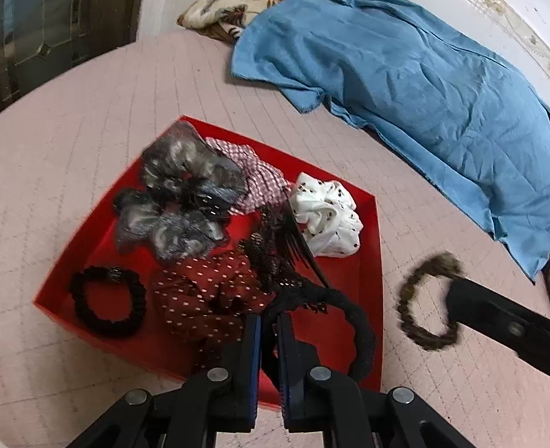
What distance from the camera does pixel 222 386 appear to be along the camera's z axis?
69mm

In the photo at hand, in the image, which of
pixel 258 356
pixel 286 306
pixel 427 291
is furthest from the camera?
pixel 427 291

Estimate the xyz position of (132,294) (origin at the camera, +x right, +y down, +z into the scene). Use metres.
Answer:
(-0.097, 0.046, 0.158)

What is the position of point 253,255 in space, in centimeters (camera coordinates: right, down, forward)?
(-1.5, 2.3, 19.2)

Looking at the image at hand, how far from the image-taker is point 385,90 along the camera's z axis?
0.443 m

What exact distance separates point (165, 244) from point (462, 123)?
572 millimetres

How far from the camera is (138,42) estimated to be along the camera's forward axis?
0.477m

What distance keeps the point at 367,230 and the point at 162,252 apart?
203 mm

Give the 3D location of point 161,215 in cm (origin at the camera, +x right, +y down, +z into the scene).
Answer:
(-7.9, -0.7, 17.4)

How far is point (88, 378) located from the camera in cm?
11.9

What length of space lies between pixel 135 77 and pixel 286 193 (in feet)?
1.201

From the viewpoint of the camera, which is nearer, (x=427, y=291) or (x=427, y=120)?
(x=427, y=291)

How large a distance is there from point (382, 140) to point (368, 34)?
271mm

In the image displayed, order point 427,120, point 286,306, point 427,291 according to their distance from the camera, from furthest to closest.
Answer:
1. point 427,120
2. point 427,291
3. point 286,306

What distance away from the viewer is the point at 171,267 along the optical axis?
0.166m

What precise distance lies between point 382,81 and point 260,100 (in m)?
0.242

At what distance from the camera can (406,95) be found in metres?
0.435

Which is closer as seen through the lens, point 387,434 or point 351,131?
point 387,434

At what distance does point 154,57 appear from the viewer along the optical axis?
432 millimetres

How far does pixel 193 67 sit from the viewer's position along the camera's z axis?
0.432m

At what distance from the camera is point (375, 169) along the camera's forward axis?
1.343 ft

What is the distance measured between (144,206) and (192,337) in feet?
0.310

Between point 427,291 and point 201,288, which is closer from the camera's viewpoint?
point 201,288
